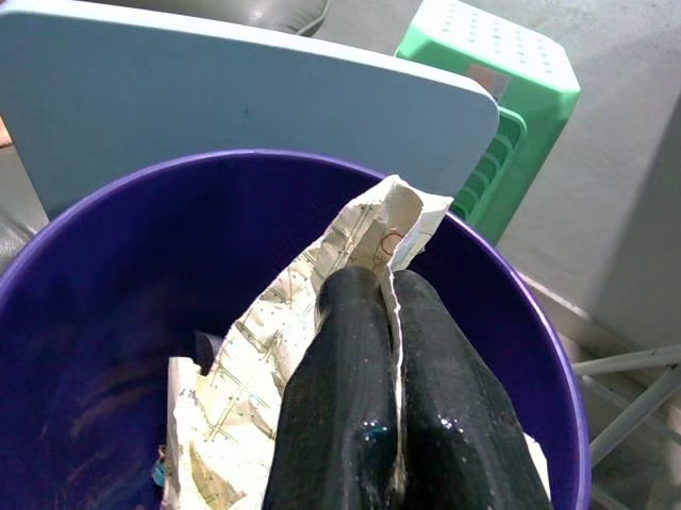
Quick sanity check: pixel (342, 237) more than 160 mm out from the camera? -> No
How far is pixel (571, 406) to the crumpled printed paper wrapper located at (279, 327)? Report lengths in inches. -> 7.1 in
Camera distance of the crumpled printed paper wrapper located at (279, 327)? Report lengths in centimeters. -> 12.8 cm
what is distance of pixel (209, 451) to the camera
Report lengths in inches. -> 4.5 in
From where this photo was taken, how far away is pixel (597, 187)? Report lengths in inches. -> 36.4 in
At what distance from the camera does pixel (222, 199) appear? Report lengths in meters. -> 0.293 m
